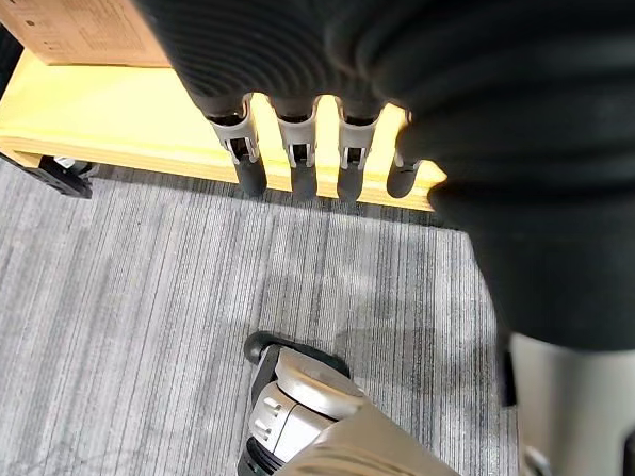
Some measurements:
Looking through the camera, the surface at (300, 49) is about 2.7 inches away.
Looking through the camera, the grey floor at (130, 284) is about 24.2 inches away.
Looking through the camera, the surface at (79, 393) is about 22.5 inches away.
Looking through the camera, the surface at (332, 268) is about 24.1 inches away.
Looking through the camera, the surface at (474, 328) is about 22.5 inches away.
Looking through the camera, the surface at (290, 249) is about 24.4 inches away.
